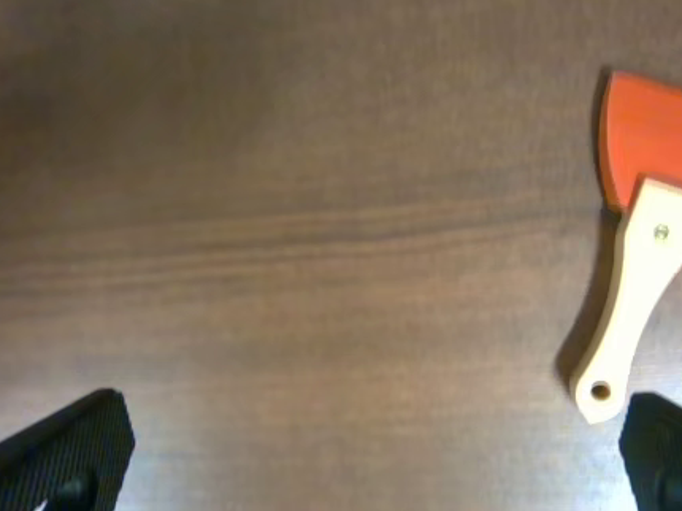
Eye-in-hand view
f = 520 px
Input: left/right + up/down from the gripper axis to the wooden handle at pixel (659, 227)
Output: 0.149 m right and 0.040 m down
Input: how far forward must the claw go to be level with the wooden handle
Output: roughly 0.172 m
